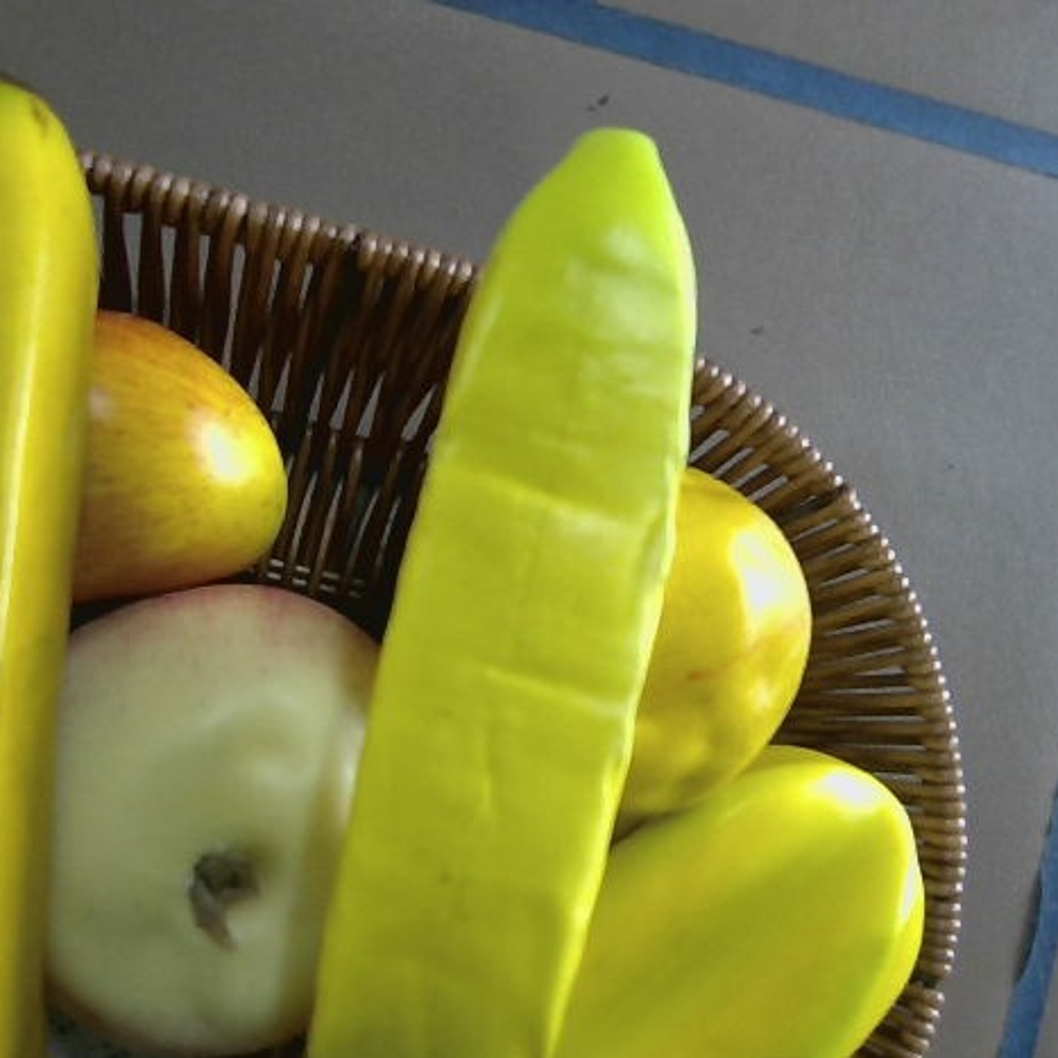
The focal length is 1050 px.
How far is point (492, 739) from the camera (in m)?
0.128
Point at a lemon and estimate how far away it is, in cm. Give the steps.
Position in the image: (730, 651)
Edges: (699, 799), (757, 505)
Span in pixels = √((757 - 699)² + (799 - 505)²) = 300 px
True span ≈ 5.0 cm
Depth = focal length · true span / span in pixels = 1050 · 5.0 / 300 = 17.5 cm
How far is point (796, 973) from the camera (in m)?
0.179
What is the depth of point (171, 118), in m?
0.229
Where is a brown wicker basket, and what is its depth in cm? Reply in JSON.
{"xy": [334, 318], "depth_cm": 20.3}
